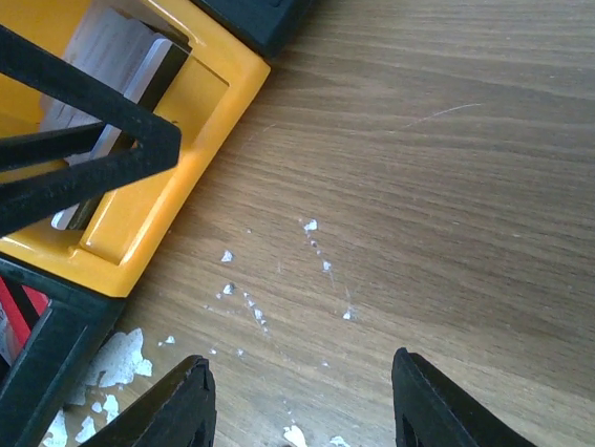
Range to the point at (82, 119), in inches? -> The depth is 9 in.
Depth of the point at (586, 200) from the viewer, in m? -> Estimated at 0.13 m.
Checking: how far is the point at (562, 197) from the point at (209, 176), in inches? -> 6 in or so.
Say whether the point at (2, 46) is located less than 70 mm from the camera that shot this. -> No.
